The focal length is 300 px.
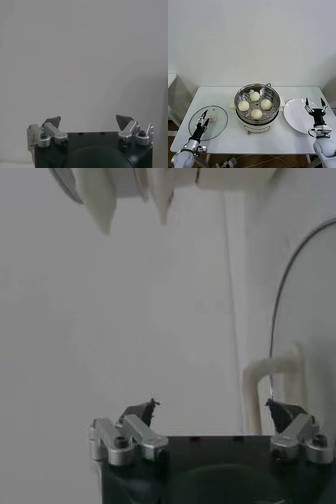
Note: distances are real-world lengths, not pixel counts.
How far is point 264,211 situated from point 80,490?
0.571m

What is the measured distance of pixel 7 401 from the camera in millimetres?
573

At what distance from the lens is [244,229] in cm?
51.1

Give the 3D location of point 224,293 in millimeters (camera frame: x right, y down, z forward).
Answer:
(118, -88, 624)

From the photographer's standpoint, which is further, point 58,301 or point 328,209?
point 58,301

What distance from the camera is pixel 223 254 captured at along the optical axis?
63.9 cm

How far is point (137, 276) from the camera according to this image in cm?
61.4

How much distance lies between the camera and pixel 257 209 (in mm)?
429

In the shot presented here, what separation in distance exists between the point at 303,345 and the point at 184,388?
0.334 metres

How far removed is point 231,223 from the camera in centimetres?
59.2

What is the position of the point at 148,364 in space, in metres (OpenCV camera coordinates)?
(-0.037, 0.055, 0.599)

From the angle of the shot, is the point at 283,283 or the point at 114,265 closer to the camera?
the point at 283,283

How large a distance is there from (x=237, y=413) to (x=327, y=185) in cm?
45.6

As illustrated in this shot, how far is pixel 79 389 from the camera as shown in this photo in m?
0.585

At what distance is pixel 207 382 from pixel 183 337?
0.103m

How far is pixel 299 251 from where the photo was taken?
0.977ft

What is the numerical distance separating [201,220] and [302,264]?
398 mm

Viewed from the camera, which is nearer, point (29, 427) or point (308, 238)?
point (308, 238)

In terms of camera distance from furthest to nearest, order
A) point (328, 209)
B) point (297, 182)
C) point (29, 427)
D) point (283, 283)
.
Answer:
1. point (29, 427)
2. point (283, 283)
3. point (297, 182)
4. point (328, 209)

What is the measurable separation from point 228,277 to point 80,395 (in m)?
0.378

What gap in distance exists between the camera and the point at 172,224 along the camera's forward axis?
0.634 meters

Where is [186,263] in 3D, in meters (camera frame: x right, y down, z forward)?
(0.040, -0.151, 0.629)

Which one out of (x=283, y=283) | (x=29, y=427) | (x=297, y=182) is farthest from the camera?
(x=29, y=427)
